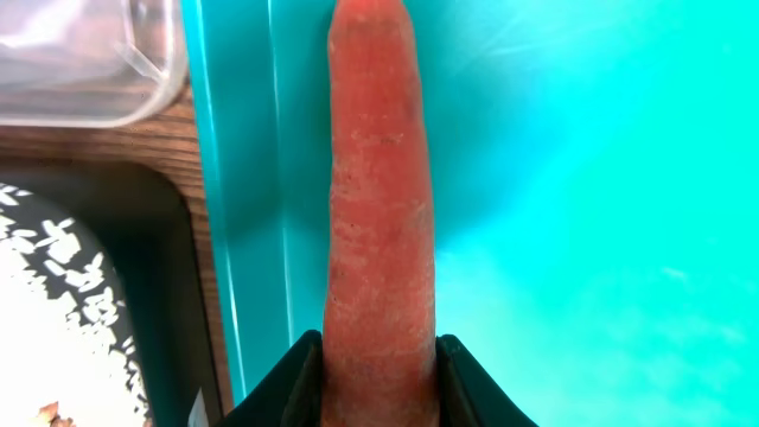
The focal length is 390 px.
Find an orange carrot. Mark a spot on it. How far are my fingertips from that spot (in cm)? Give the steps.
Where the fingertips would meet: pixel (376, 350), depth ≈ 9.5 cm
Orange carrot: pixel (381, 387), depth ≈ 7.6 cm
Ahead = object depth − fingertip depth = 7.6 − 9.5 = -1.9 cm
Right of the fingertips ≈ 0.1 cm
Down from the fingertips ≈ 0.0 cm
Total distance = √(ahead² + right² + down²) = √((-1.9)² + 0.1² + 0.0²) = 1.9 cm
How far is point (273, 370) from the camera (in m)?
0.071
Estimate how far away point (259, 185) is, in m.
0.111
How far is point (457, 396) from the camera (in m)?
0.069
